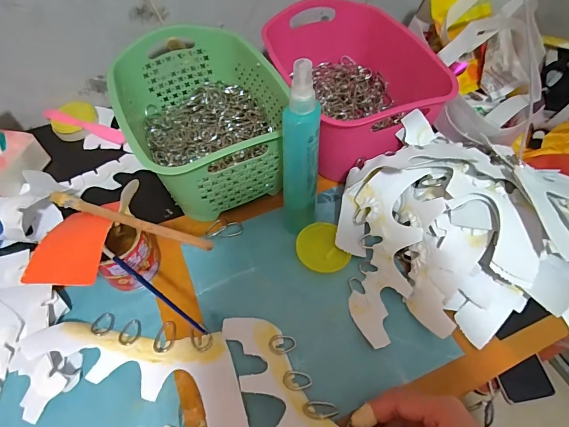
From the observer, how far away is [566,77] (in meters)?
0.73

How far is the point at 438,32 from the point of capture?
0.56m

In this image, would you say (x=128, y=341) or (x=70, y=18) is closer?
(x=128, y=341)

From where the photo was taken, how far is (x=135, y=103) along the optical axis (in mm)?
498

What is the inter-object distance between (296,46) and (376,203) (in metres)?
0.30

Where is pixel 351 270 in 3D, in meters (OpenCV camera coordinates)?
(0.078, 0.067, 0.407)

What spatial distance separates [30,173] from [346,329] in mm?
465

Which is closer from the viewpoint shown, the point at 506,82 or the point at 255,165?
the point at 255,165

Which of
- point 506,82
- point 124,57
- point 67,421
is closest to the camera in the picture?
point 67,421

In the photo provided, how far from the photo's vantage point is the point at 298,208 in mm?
405

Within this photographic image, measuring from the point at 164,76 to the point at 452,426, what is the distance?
0.54 m

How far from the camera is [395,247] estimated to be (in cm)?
39.3

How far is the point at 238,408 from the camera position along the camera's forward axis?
32.6cm

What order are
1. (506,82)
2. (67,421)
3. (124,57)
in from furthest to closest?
1. (506,82)
2. (124,57)
3. (67,421)

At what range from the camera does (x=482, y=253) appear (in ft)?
1.16

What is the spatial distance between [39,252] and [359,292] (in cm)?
34.3

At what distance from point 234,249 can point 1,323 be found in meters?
0.26

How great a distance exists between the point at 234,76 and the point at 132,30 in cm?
16.7

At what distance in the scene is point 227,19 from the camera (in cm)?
56.7

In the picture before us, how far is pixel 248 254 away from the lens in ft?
1.39

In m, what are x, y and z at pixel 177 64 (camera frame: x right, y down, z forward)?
(-0.161, -0.223, 0.523)

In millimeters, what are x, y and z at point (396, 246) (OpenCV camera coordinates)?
(126, 37, 393)

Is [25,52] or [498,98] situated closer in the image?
[25,52]
